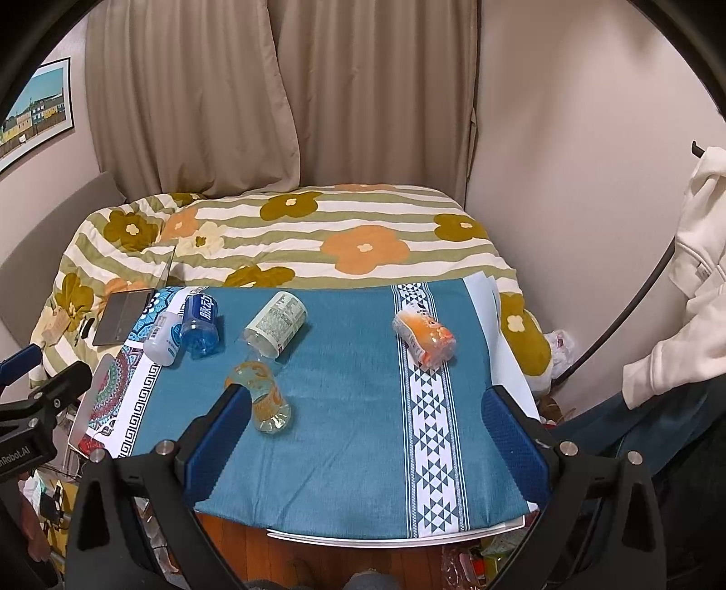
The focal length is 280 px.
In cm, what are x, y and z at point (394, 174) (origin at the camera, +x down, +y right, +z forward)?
(-74.0, 17.5, 140.2)

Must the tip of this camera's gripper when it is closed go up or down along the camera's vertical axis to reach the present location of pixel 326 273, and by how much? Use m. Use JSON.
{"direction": "up", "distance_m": 0.143}

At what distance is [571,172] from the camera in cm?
60.2

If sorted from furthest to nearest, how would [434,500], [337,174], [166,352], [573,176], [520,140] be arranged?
[337,174]
[520,140]
[573,176]
[166,352]
[434,500]

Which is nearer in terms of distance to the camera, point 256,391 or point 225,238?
point 256,391

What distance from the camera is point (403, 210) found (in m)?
1.105

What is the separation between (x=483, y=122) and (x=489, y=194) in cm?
38.7

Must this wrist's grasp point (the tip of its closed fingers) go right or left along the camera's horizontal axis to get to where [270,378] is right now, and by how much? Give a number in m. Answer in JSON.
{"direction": "left", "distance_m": 0.105}

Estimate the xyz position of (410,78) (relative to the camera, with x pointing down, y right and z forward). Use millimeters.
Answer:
(-1132, 234, 1002)

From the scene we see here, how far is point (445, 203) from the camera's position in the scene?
1196 mm

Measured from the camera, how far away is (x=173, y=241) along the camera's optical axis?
100.4cm

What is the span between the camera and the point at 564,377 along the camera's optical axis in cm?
54.2

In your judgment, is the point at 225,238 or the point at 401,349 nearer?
the point at 401,349

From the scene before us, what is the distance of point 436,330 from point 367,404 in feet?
0.437

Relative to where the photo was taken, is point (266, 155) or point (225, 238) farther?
point (266, 155)

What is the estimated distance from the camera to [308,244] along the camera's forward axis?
3.076 ft

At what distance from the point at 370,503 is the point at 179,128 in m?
1.732

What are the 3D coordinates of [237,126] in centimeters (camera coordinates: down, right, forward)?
(-92.0, -63.4, 107.5)

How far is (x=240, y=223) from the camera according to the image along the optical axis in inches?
41.79

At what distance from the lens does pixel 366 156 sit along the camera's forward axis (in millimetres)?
1327

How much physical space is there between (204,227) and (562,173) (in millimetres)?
1410

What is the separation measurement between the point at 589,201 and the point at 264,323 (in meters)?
0.873

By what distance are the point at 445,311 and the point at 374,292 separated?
13.1cm

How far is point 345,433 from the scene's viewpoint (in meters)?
0.321

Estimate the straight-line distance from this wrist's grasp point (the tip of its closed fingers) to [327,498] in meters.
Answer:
0.224

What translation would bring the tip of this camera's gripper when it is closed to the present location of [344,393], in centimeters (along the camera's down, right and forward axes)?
(7.6, -2.6, 23.2)

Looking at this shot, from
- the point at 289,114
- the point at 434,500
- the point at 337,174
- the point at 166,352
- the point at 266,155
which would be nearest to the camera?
the point at 434,500
